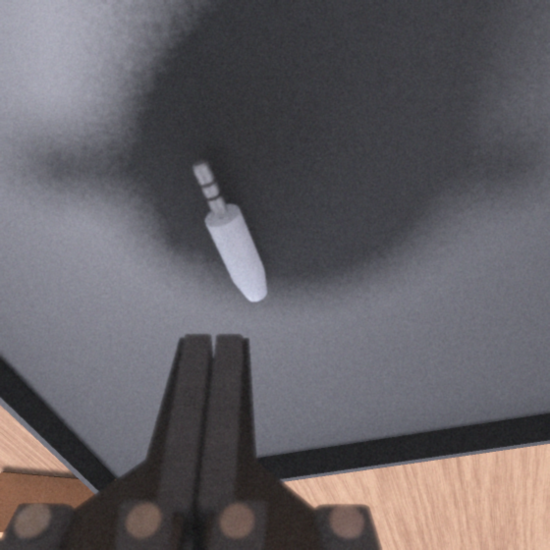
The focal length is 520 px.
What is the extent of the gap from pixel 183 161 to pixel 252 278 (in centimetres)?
3.2

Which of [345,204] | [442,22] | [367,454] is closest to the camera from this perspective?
[442,22]

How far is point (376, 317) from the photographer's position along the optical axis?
14.7cm

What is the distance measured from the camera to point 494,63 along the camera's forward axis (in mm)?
100

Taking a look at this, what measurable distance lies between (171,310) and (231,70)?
69mm

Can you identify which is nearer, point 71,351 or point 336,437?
point 71,351

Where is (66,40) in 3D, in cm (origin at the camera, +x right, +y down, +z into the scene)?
(-3.9, -4.4, 9.6)

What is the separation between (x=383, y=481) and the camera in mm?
217

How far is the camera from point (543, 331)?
0.152 meters

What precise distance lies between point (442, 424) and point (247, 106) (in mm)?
135

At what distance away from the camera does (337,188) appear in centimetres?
11.8

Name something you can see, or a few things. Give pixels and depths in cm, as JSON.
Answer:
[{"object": "tray", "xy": [332, 195], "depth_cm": 12.0}, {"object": "plug", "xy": [232, 237], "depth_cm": 11.7}]

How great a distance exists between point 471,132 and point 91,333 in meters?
0.113

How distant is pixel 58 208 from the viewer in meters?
0.121

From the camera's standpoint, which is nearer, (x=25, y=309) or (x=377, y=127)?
(x=377, y=127)

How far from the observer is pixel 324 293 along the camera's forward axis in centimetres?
14.0

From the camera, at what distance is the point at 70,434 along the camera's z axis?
0.596 feet

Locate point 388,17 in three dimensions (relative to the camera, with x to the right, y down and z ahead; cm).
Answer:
(2.1, -4.7, 9.4)
